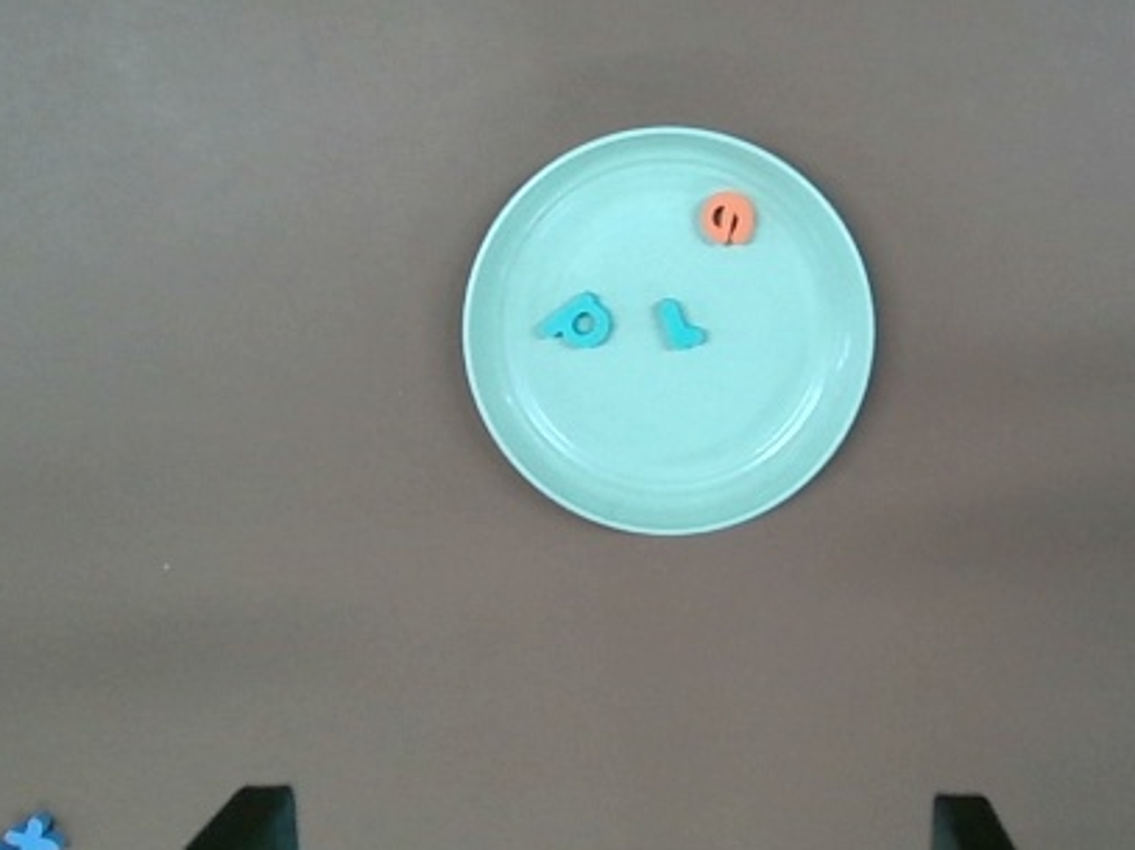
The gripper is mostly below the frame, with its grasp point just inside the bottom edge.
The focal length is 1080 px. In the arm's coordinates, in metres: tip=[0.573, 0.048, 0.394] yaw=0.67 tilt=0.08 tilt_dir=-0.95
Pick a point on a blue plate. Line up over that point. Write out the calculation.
Blue plate: at (679, 399)
Going straight down, the gripper lands at: (669, 389)
Gap right in the picture ~ 0.005 m
Gap up in the picture ~ -0.005 m
Picture right, in the arm's axes = (cos(yaw), sin(yaw)) = (cos(0.67), sin(0.67)) = (0.784, 0.621)
Picture up, in the arm's axes = (-sin(yaw), cos(yaw)) = (-0.621, 0.784)
Move = gap right * picture right + gap up * picture up = 0.005 * (0.784, 0.621) + (-0.005) * (-0.621, 0.784) = (0.007, -0.001) m
Target = tip + move = (0.573, 0.048) + (0.007, -0.001) = (0.580, 0.047) m
Length of the move = sqrt(0.007**2 + (-0.001)**2) = 0.007 m
Lined up already (within 0.02 m)? 0.007 < 0.02, so yes
